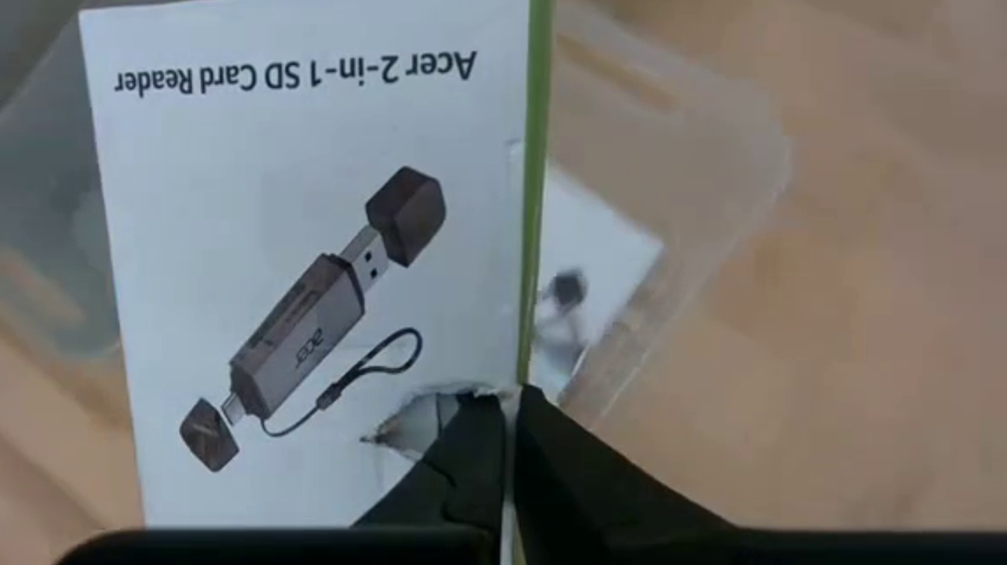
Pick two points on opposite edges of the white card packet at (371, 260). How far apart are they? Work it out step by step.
Actual size ~ 7.5 cm
Edges: (113, 260), (521, 260)
Size in pixels = 521 - 113 = 408 px
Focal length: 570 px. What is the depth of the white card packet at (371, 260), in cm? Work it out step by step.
Depth = focal length * actual size / size in pixels = 570 * 7.5 / 408 = 10.5 cm
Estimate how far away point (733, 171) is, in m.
0.245
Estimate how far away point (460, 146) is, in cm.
9.4
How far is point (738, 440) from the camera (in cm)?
22.8
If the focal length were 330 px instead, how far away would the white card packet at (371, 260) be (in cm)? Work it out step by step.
Depth = focal length * actual size / size in pixels = 330 * 7.5 / 408 = 6.1 cm
